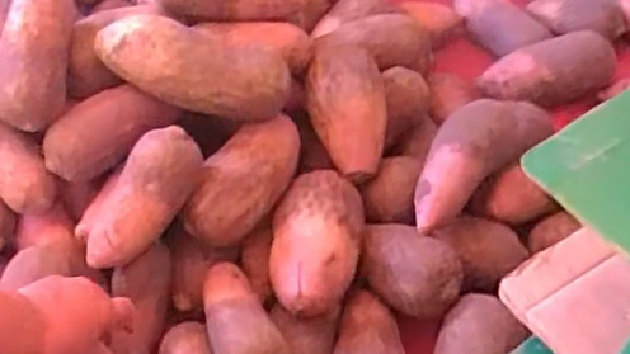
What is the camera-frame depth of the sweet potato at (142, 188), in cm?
75.8
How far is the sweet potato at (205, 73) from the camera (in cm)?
81.3
